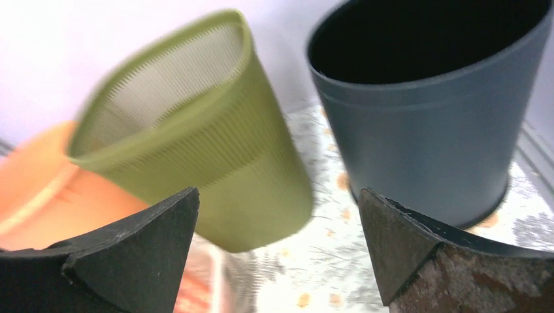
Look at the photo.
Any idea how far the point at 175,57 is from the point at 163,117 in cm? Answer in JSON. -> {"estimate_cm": 10.9}
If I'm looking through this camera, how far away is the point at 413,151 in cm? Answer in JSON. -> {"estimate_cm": 27.9}
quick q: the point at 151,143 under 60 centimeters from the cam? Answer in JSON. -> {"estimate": true}
